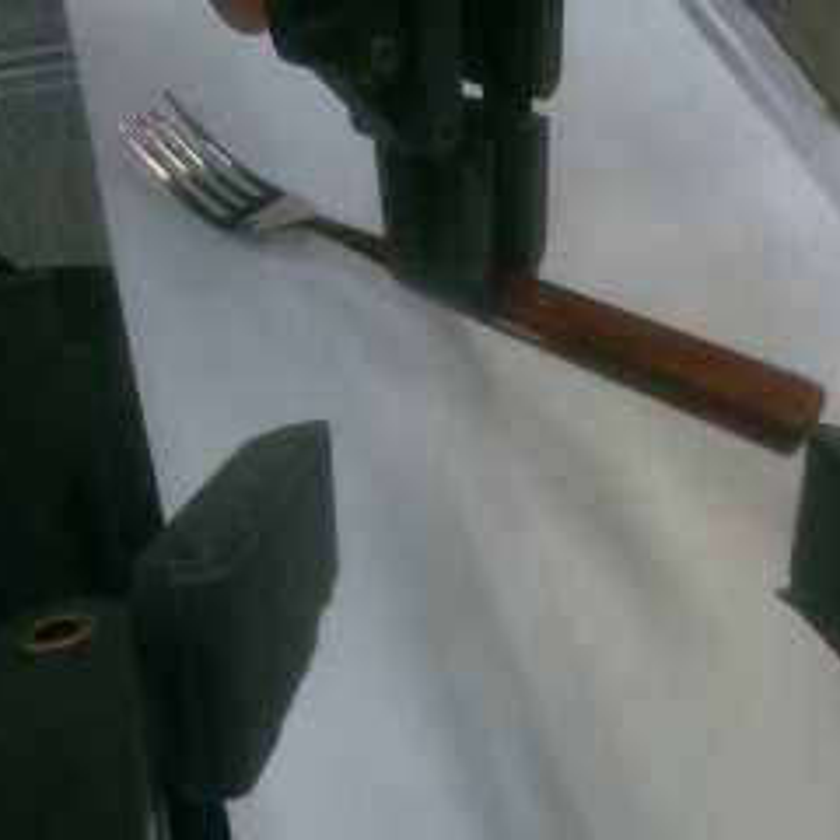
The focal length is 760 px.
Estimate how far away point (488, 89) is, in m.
0.158
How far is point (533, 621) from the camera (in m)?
0.173
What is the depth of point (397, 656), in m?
0.166
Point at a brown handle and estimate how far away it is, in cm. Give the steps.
Pixel: (729, 390)
Endpoints: (640, 389), (664, 327)
Apparent size = √((664 − 640)² + (389 − 327)²) = 66 px
True size ≈ 1.4 cm
Depth = focal length × true size ÷ apparent size = 760 × 1.4 ÷ 66 = 16.1 cm
